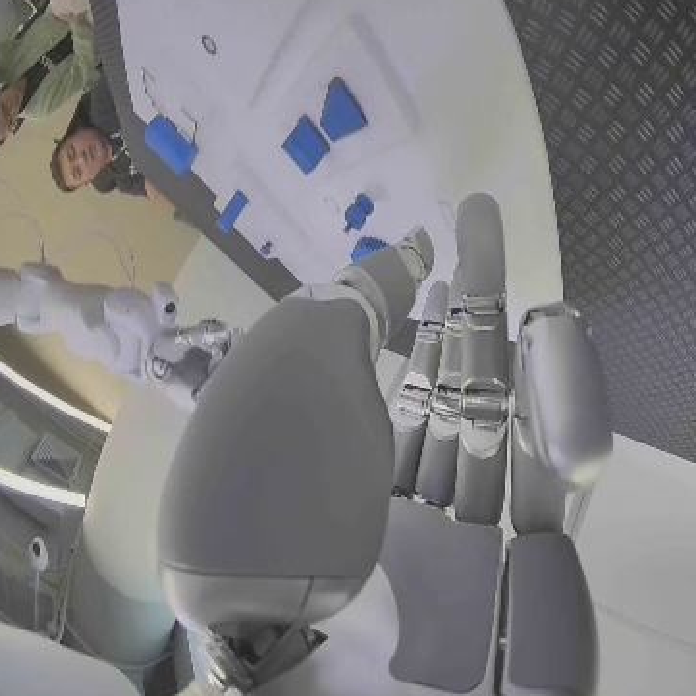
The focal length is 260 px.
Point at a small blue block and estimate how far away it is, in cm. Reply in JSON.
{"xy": [307, 145], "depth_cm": 13.2}
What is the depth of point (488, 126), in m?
0.089
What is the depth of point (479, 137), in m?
0.096
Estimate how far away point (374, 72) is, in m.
0.091
